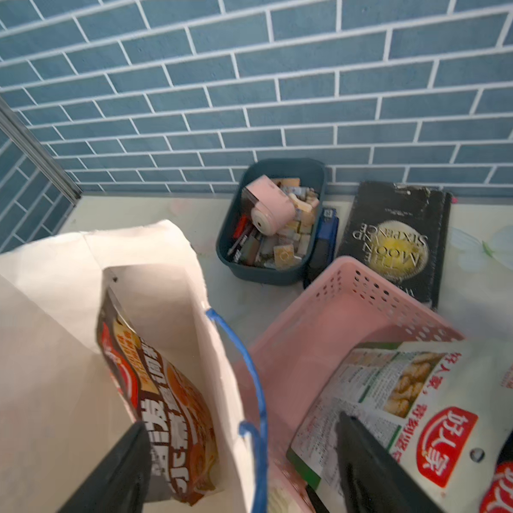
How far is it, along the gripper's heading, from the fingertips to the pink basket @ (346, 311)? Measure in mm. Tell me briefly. It's 317 millimetres.
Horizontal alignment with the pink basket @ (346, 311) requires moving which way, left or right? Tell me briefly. The answer is right.
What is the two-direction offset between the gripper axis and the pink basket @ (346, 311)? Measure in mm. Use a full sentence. Move the gripper 170 millimetres to the right and 176 millimetres down.
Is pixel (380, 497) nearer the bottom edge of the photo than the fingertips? Yes.
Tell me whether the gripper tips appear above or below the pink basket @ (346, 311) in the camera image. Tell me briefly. The gripper tips appear below the pink basket @ (346, 311) in the camera image.
